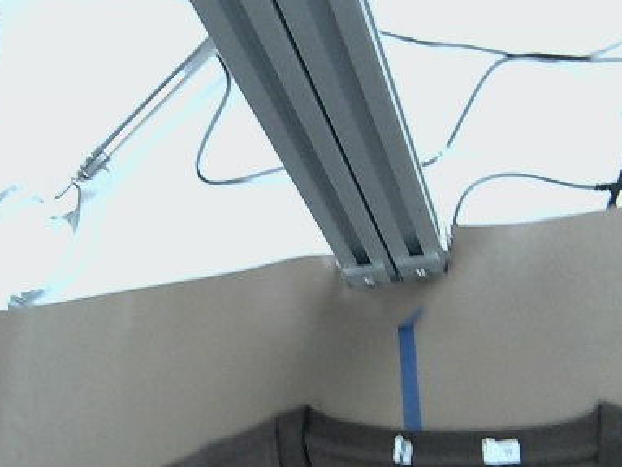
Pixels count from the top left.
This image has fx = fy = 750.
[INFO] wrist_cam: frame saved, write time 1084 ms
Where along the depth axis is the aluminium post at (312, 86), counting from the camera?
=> It's about 334 millimetres away.
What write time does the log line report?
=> The log line reports a write time of 1084 ms.
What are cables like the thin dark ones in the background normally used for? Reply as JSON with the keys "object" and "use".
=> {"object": "cable", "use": "carrying power or data between devices"}
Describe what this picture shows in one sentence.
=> A grey metal post with grooves along its length meets a tan surface marked with a blue strip, with thin dark cables against a bright white background and a dark object along the bottom edge.
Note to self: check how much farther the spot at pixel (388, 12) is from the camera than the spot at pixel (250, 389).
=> Roughly 280 millimetres.
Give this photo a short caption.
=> Grooved metal post by a tan surface
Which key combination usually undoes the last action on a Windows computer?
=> Ctrl+Z
